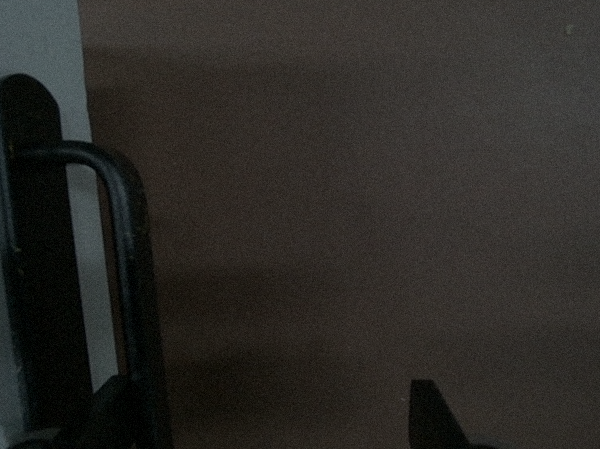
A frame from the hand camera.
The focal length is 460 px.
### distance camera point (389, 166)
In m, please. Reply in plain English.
The depth of point (389, 166) is 0.276 m.

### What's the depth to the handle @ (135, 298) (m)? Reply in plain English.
From where the picture was taken, the handle @ (135, 298) is about 0.135 m away.

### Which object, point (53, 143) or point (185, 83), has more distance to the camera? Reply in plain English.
Of point (53, 143) and point (185, 83), the more distant from the viewpoint is point (185, 83).

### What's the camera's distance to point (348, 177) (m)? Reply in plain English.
Point (348, 177) has a depth from the camera of 0.280 m.

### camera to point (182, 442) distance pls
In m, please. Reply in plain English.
In camera coordinates, point (182, 442) has a depth of 0.304 m.

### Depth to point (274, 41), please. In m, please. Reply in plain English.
The distance from the camera to point (274, 41) is 0.280 m.

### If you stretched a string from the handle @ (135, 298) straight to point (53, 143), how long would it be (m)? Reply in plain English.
The distance from the handle @ (135, 298) to point (53, 143) is 0.061 m.

